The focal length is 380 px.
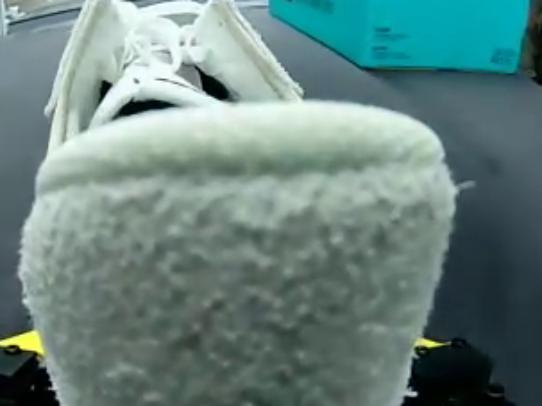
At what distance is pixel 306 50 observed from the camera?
454 millimetres

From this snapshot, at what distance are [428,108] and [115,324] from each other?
0.34 m

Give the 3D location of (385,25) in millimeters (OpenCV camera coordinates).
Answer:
(134, -196, 377)

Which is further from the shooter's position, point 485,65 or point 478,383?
point 485,65

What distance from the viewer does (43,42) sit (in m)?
0.57

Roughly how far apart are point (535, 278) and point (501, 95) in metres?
0.31

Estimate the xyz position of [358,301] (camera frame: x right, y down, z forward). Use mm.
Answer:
(13, 14, 54)

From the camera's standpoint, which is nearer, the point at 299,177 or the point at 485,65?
the point at 299,177

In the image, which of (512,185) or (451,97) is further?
(451,97)

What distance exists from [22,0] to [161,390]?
4369 mm

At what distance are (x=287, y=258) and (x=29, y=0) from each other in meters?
4.33

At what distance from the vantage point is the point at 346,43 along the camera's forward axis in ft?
1.40

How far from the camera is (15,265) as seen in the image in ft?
0.50

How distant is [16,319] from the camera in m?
0.13

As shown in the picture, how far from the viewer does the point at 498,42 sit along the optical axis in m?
0.43

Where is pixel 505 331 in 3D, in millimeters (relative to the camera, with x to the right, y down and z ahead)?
(106, 57, 138)

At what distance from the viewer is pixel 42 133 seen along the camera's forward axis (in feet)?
0.86

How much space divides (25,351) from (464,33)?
526 mm

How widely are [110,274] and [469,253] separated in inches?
7.16

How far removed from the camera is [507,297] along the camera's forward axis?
153mm

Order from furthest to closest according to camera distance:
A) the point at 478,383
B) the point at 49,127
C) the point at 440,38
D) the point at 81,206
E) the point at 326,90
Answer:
the point at 440,38 → the point at 326,90 → the point at 49,127 → the point at 478,383 → the point at 81,206

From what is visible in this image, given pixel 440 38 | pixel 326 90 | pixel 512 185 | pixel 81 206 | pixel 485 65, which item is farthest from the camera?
pixel 485 65

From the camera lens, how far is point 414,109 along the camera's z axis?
1.044 feet
